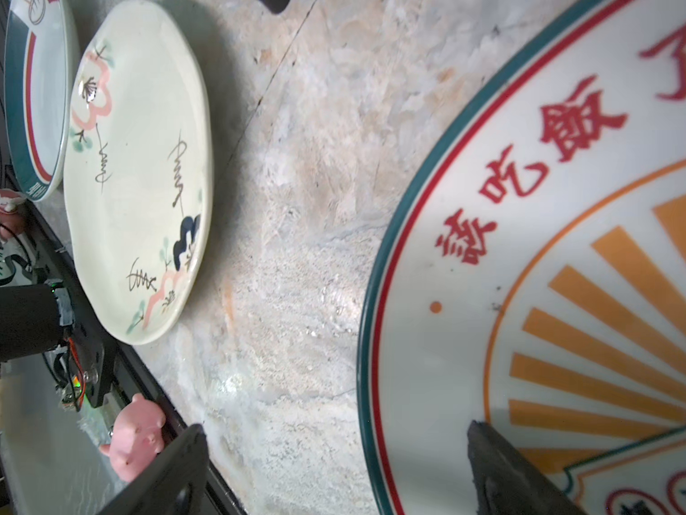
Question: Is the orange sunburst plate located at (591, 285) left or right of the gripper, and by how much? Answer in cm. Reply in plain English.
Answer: About 6.8 cm to the right, I think.

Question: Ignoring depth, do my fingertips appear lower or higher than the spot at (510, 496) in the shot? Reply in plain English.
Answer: The fingertips are higher in the shot.

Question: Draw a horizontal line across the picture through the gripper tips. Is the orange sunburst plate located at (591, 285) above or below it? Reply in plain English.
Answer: In the picture, the orange sunburst plate located at (591, 285) is above the gripper tips.

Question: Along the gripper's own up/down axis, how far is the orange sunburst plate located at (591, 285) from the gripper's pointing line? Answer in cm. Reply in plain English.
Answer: 4.7 cm up in the wrist view.

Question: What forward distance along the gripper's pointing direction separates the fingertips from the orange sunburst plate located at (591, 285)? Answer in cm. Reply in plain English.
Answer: 0.7 cm more.

